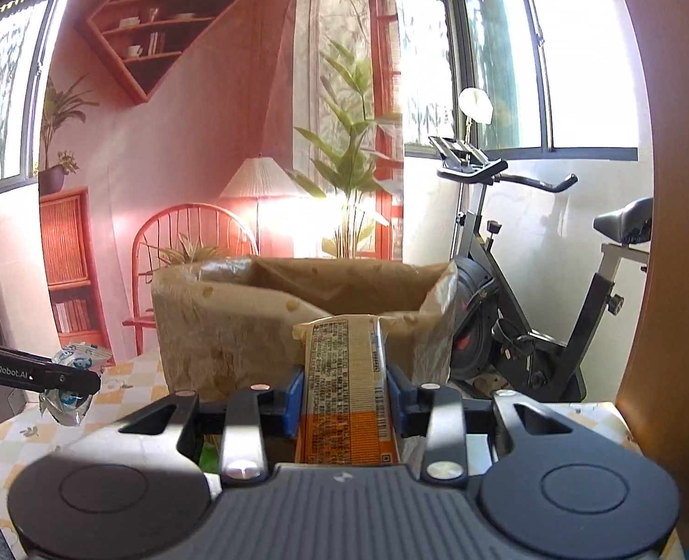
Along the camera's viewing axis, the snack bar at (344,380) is 12.5 cm out.
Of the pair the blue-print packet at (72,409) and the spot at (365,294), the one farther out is the spot at (365,294).
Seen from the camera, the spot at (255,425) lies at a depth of 7.2 cm.
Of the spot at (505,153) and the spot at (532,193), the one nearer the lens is the spot at (532,193).
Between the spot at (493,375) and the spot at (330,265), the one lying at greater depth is the spot at (493,375).
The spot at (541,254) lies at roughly 124.2 cm from the camera.
